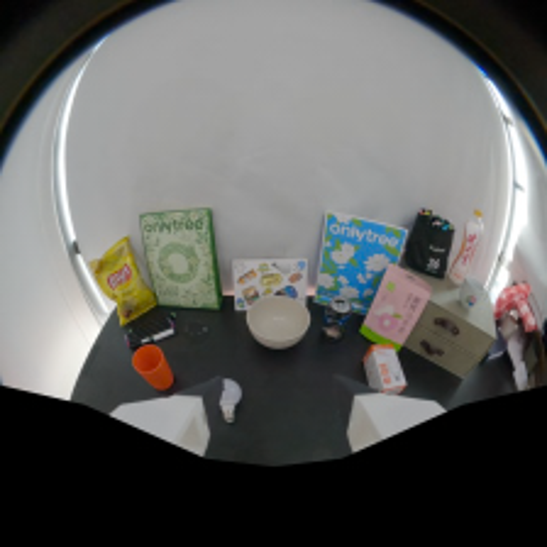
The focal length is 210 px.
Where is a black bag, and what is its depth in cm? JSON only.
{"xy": [431, 245], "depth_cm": 43.9}
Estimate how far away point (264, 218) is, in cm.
51.7
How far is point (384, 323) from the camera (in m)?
0.483
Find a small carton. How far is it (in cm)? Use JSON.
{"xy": [384, 369], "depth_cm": 37.4}
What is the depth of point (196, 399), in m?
0.096
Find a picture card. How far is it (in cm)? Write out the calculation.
Pixel: (269, 282)
Edge pixels: (233, 285), (306, 285)
Size in the image = 306 - 233 = 73 px
Actual size ≈ 21.0 cm
Distance from the camera = focal length · actual size / size in the image = 210 · 21.0 / 73 = 60.4 cm
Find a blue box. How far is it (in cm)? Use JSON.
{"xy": [357, 260], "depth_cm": 51.8}
